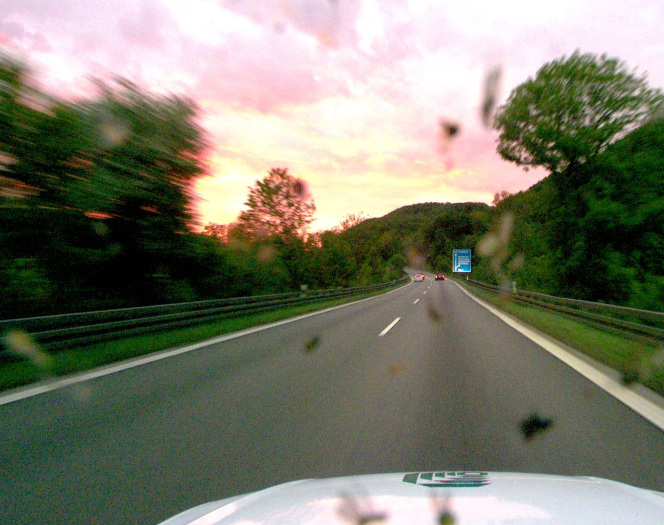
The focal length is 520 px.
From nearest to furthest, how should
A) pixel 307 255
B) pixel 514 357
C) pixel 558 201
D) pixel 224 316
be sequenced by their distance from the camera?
pixel 514 357, pixel 224 316, pixel 558 201, pixel 307 255

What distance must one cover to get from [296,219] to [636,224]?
97.5 ft

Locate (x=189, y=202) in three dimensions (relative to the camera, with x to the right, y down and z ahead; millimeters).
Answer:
(-4953, -2151, 20623)

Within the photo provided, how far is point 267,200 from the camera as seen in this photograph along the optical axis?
49177 mm

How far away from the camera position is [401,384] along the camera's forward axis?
7270 millimetres

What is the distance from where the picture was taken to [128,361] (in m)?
10.6

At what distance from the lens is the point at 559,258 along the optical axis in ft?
120

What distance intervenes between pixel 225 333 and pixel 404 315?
8.18m

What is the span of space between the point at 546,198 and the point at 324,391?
34973 millimetres

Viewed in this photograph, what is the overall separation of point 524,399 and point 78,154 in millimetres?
16231

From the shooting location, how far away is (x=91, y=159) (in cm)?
1771

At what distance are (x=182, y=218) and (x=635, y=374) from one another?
17.2m

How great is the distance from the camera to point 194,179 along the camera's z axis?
20.8 m

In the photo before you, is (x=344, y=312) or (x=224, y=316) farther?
(x=344, y=312)

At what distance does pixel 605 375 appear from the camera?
23.5 feet

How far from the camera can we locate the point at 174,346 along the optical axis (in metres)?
12.9

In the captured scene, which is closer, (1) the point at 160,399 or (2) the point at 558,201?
(1) the point at 160,399

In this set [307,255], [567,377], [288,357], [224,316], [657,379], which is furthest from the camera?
[307,255]

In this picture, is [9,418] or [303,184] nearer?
[9,418]

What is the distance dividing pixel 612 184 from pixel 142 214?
966 inches

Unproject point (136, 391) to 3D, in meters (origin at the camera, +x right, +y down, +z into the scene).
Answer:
(-2.57, 1.75, 7.79)

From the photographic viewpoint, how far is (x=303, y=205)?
165 ft

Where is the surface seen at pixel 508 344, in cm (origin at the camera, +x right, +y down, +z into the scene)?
(392, 181, 1103)
